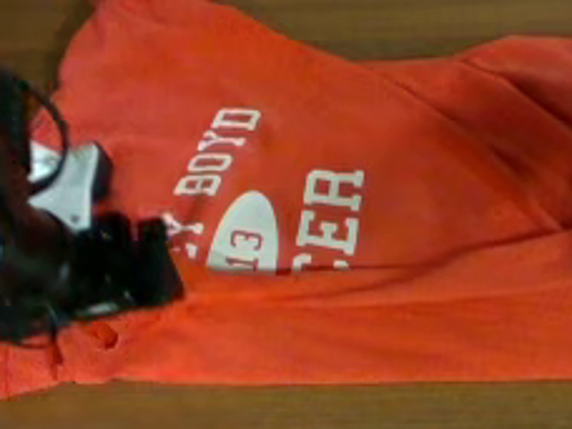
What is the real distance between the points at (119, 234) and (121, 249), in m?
0.011
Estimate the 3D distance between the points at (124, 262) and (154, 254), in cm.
2.6
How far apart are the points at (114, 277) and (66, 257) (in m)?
0.038
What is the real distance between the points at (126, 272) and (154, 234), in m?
0.043
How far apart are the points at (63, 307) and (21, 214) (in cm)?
13.4
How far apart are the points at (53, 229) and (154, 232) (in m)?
0.085
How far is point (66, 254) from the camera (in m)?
0.737
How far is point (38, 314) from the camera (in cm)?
76.8
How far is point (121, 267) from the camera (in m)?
0.764
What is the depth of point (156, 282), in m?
0.778
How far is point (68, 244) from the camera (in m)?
0.741
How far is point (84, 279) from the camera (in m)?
0.761
